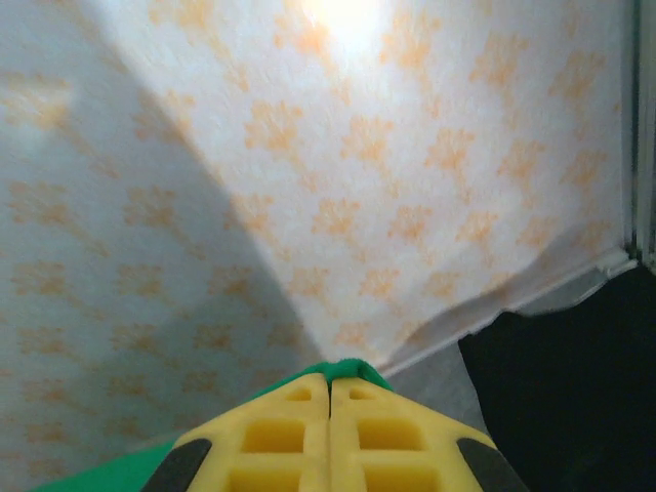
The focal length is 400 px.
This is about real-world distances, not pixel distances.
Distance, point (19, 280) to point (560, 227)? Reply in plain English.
A string stretched from point (19, 280) to point (560, 227) would measure 63.5 centimetres.
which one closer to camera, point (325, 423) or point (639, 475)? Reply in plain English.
In the depth comparison of point (325, 423) and point (639, 475), the closer one is point (325, 423).
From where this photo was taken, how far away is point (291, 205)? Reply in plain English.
By my estimate, point (291, 205) is 42.1 centimetres from the camera.
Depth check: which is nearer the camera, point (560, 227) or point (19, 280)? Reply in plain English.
In the comparison between point (560, 227) and point (19, 280), the closer to the camera is point (19, 280).
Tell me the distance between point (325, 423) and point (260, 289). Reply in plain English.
Between point (325, 423) and point (260, 289), the distance is 42.1 centimetres.
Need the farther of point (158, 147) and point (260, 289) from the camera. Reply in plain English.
Of point (158, 147) and point (260, 289), the one with the larger depth is point (260, 289).
